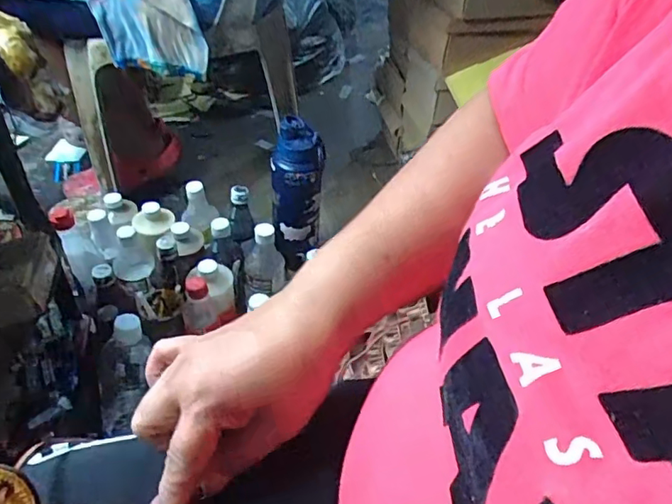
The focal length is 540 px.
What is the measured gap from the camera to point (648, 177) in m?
0.167

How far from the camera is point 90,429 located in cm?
77.0

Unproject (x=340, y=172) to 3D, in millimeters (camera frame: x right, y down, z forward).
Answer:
(11, -190, 1278)

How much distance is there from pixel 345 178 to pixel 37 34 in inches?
26.52

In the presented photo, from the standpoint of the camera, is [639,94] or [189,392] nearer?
[639,94]

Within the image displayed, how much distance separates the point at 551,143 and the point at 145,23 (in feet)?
2.624

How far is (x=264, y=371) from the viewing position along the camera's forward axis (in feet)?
0.915

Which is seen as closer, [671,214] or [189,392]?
[671,214]

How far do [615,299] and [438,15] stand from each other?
1105mm

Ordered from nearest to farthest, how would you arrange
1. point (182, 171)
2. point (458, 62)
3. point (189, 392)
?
point (189, 392)
point (458, 62)
point (182, 171)

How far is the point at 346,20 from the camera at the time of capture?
6.283 ft

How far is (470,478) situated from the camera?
6.93 inches

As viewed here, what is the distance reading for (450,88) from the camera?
1.069m

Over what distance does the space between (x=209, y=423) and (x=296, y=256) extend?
76.9cm

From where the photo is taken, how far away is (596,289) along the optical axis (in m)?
0.160

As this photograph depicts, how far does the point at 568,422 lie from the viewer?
0.478 feet

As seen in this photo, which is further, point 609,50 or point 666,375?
point 609,50

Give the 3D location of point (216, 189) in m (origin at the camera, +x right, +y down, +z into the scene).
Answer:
(-0.269, -0.141, 1.203)

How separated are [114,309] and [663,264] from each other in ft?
2.339

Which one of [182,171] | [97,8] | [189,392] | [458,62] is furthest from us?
[182,171]

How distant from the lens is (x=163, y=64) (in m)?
0.871

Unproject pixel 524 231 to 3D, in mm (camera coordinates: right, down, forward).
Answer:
(66, -7, 189)

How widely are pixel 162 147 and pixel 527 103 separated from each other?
104.0cm
